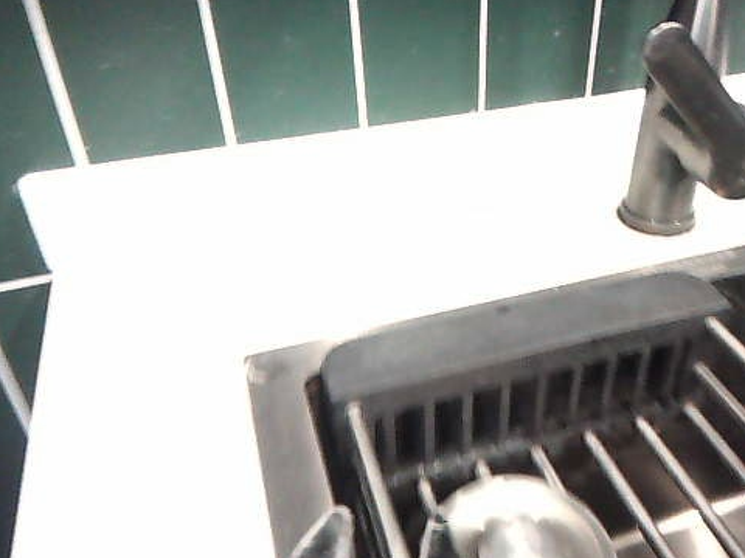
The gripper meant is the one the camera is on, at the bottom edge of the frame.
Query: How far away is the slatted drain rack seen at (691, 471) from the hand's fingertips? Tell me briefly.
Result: About 32.4 cm straight-line.
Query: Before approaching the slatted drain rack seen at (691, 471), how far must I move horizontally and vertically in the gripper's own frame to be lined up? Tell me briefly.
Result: Shift 13.3 cm to the right and 20.5 cm down.
